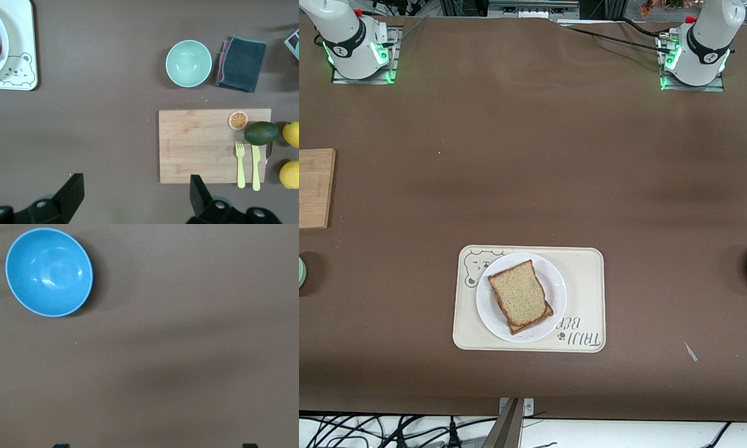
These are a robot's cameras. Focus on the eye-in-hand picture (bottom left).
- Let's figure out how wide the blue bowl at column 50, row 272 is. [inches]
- about 5.4 in
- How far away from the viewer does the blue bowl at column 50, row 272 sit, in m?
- about 0.485 m
